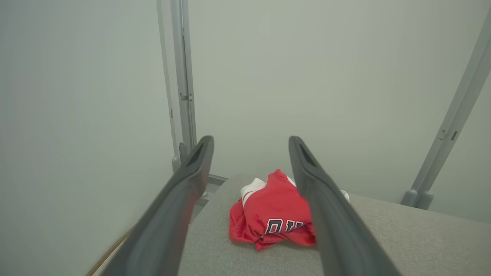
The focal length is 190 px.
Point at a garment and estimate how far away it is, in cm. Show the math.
Position in the image: (270, 214)
Endpoints: (266, 179), (273, 244)
Size in pixels = √((273 - 266)² + (244 - 179)²) = 65 px
True size ≈ 12.8 cm
Depth = focal length · true size / size in pixels = 190 · 12.8 / 65 = 37.4 cm
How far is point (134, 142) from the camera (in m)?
0.60
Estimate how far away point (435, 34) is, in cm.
52.7
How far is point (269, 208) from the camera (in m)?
0.35
